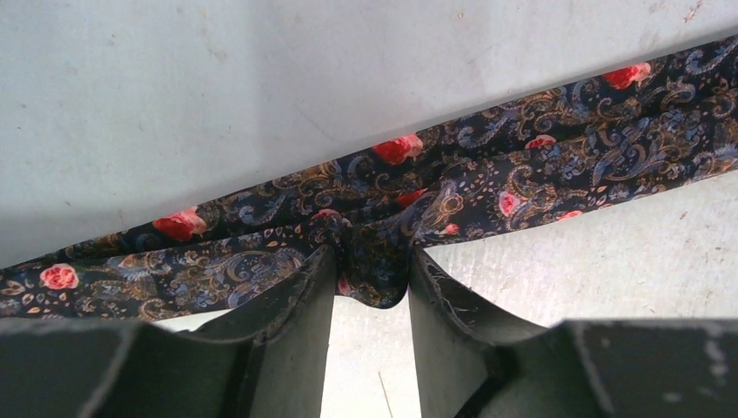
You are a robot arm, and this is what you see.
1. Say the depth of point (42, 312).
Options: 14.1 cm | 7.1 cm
14.1 cm
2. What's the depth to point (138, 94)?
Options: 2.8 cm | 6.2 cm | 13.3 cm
13.3 cm
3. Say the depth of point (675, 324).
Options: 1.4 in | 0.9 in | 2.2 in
1.4 in
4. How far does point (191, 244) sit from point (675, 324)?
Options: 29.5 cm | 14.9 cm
14.9 cm
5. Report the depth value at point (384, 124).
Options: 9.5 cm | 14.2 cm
14.2 cm
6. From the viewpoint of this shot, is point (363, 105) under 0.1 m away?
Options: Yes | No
No
